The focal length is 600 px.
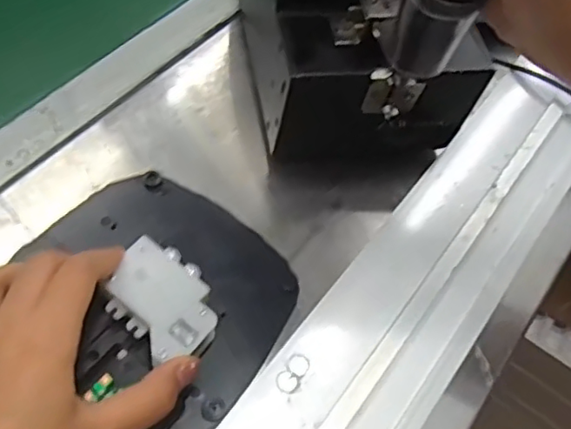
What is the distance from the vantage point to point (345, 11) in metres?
0.36

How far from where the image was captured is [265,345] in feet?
1.08

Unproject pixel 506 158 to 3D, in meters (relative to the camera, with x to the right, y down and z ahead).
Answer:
(0.142, -0.036, 0.404)

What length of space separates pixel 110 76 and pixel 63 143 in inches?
2.67

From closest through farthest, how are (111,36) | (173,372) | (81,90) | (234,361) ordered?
(173,372) → (234,361) → (81,90) → (111,36)

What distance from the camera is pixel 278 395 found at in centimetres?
29.9

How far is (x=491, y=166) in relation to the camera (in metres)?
0.40

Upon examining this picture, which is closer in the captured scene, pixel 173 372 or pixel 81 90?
pixel 173 372

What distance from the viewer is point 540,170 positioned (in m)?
0.40

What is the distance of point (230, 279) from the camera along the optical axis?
0.35 meters

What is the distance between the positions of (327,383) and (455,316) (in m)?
0.08

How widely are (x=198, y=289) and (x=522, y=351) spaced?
26.40 inches

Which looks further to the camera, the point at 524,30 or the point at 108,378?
the point at 108,378

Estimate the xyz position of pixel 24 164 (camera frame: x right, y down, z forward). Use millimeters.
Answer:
(-168, -32, 375)

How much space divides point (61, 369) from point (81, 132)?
19.5cm

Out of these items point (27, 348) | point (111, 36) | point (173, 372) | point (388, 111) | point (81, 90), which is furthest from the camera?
point (111, 36)

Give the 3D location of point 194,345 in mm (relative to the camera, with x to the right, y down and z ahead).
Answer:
(-46, 65, 298)

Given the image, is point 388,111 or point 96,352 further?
point 388,111

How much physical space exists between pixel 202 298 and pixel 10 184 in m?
0.15

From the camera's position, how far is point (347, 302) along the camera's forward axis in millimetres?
330

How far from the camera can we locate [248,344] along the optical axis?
1.070 feet

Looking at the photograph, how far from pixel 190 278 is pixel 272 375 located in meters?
0.07

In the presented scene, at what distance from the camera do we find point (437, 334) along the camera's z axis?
0.33 m
